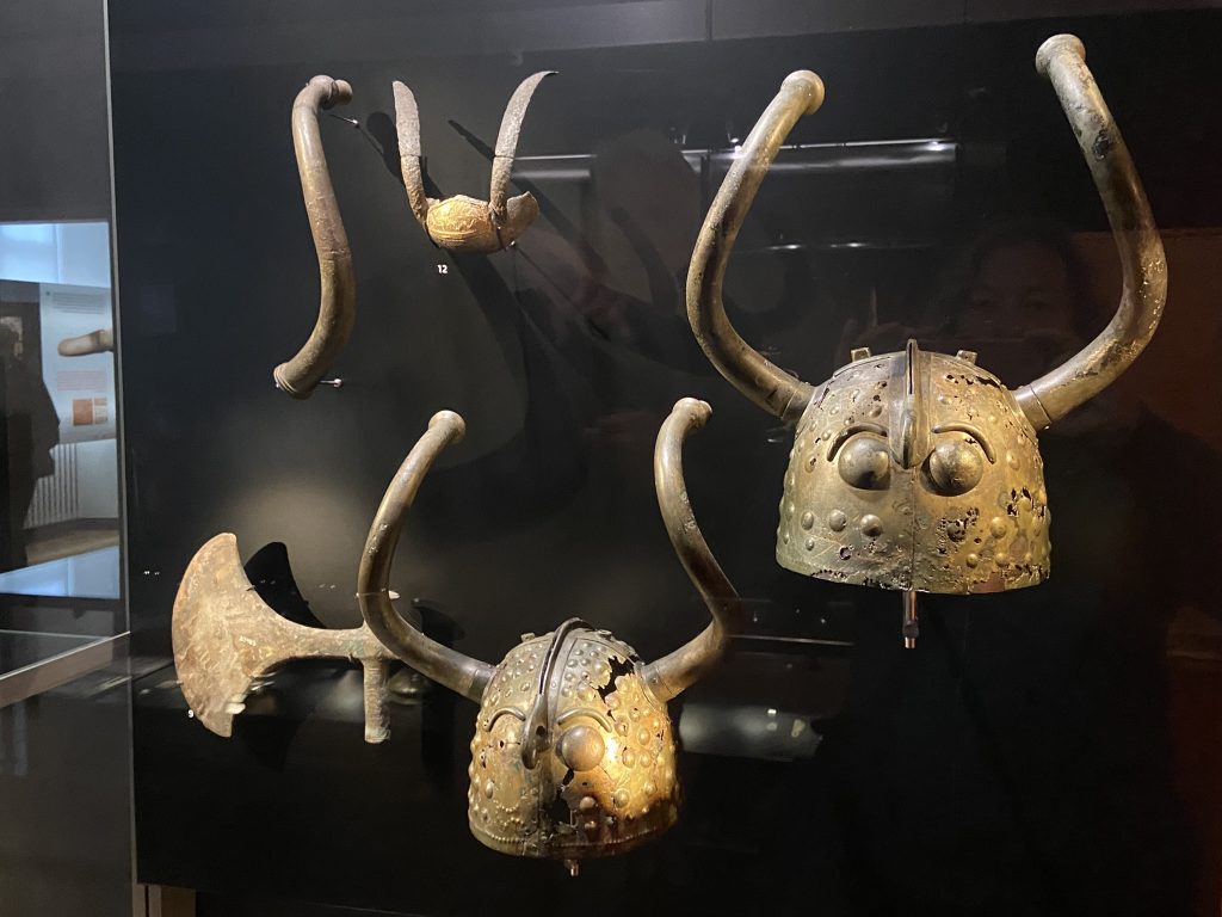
the pair of curved horns @ [1031, 395] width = 34.4 cm
estimated depth of the pair of curved horns @ [1031, 395] = 116.9 cm
the curved bronze horn @ [1124, 231] camera range = 114.8 cm
